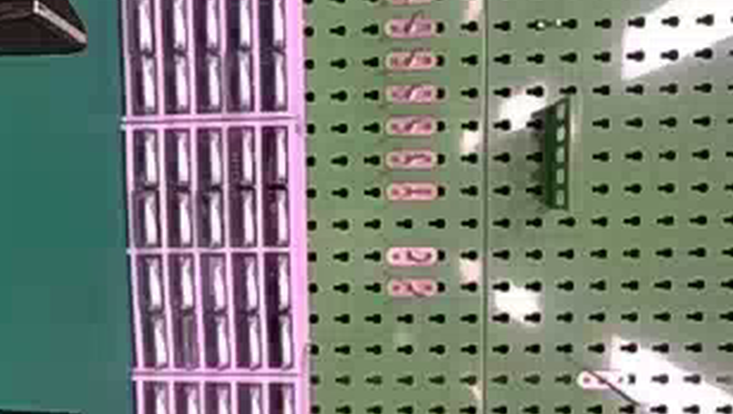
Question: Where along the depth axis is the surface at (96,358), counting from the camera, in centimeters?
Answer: Approximately 56.0 centimeters.

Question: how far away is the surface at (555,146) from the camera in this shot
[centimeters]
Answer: Approximately 77.9 centimeters.

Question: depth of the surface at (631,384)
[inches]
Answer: Approximately 32.1 inches.

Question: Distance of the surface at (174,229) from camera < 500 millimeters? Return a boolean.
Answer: False

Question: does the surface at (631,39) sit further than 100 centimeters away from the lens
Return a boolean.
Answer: False

